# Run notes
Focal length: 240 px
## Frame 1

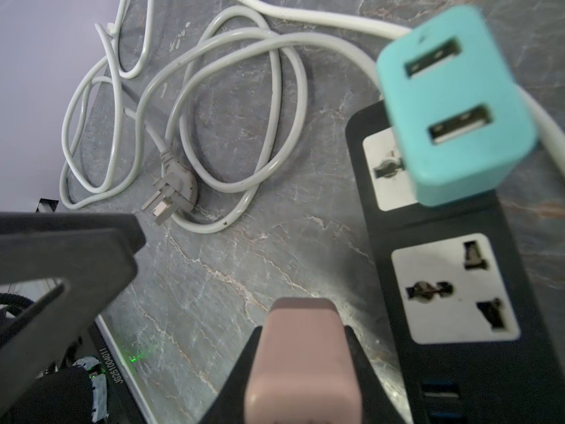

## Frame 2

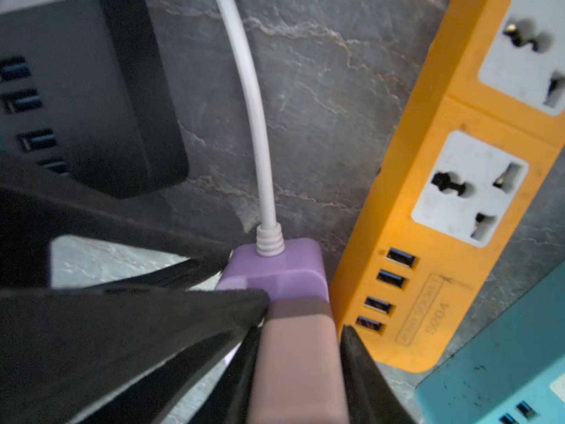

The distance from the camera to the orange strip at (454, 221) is 9 cm.
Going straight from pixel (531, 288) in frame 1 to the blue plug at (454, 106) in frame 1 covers 7 cm.
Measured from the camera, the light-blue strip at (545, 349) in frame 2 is 11 cm away.
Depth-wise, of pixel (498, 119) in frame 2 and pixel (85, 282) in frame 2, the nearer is pixel (498, 119) in frame 2.
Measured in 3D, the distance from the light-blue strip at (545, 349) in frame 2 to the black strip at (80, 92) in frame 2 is 22 cm.
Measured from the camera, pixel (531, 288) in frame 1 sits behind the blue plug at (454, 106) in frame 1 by 2 cm.
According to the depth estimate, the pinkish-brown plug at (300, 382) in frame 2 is 7 cm from the camera.
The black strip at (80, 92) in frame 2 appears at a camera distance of 9 cm.
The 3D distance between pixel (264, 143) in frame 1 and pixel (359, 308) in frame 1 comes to 12 cm.
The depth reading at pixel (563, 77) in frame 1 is 9 cm.
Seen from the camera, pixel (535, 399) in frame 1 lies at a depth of 7 cm.
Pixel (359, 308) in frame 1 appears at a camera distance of 13 cm.
